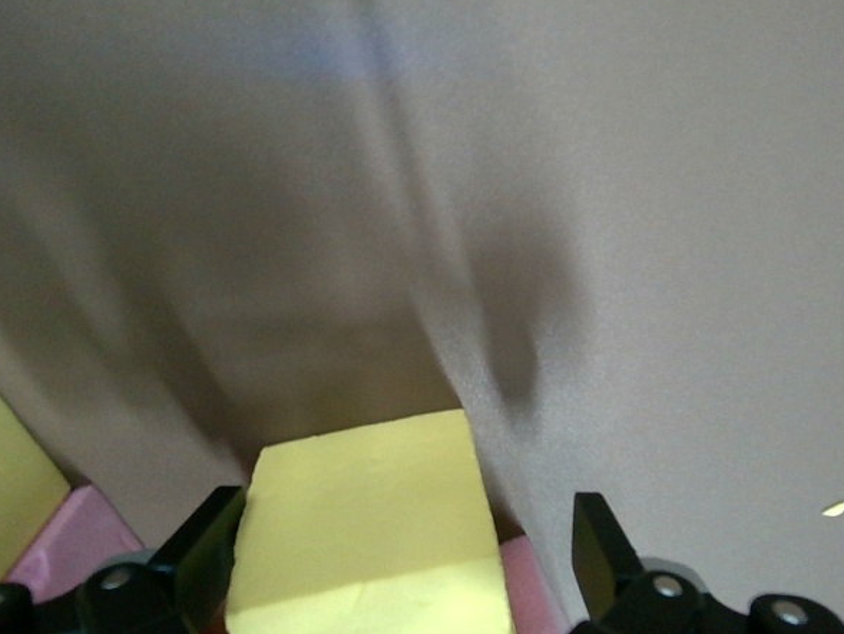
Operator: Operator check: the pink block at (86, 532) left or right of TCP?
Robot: left
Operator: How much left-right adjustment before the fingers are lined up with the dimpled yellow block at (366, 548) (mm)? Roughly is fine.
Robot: 8 to the left
